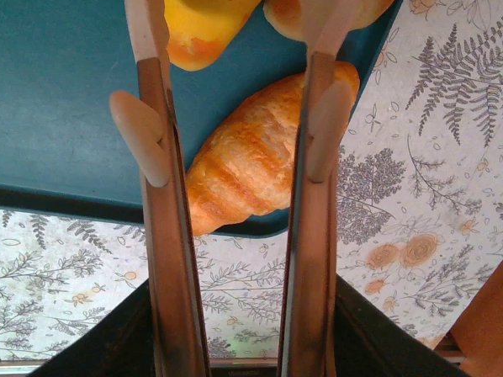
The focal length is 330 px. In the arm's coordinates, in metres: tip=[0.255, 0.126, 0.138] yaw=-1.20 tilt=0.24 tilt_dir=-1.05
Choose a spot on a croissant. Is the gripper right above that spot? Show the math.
Croissant: pixel (242, 166)
Going straight down, the gripper lands at: (196, 160)
Error right in the picture ~ 0.022 m
Error up in the picture ~ 0.002 m
Picture right, in the arm's axes = (cos(yaw), sin(yaw)) = (cos(-1.20), sin(-1.20)) = (0.362, -0.932)
Picture up, in the arm's axes = (-sin(yaw), cos(yaw)) = (0.932, 0.362)
Move = error right * picture right + error up * picture up = 0.022 * (0.362, -0.932) + 0.002 * (0.932, 0.362) = (0.010, -0.020) m
New position = tip + move = (0.255, 0.126) + (0.010, -0.020) = (0.265, 0.106) m
Distance to move = sqrt(0.010**2 + (-0.020)**2) = 0.022 m
Lined up (within 0.02 m)? 0.022 >= 0.02, so no
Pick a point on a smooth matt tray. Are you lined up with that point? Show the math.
Smooth matt tray: pixel (49, 98)
Going straight down, the gripper lands at: (196, 160)
Error right in the picture ~ -0.075 m
Error up in the picture ~ 0.037 m
Picture right, in the arm's axes = (cos(yaw), sin(yaw)) = (cos(-1.20), sin(-1.20)) = (0.362, -0.932)
Picture up, in the arm's axes = (-sin(yaw), cos(yaw)) = (0.932, 0.362)
Move = error right * picture right + error up * picture up = -0.075 * (0.362, -0.932) + 0.037 * (0.932, 0.362) = (0.007, 0.083) m
New position = tip + move = (0.255, 0.126) + (0.007, 0.083) = (0.262, 0.209) m
Distance to move = sqrt(0.007**2 + 0.083**2) = 0.083 m
Lined up (within 0.02 m)? 0.083 >= 0.02, so no
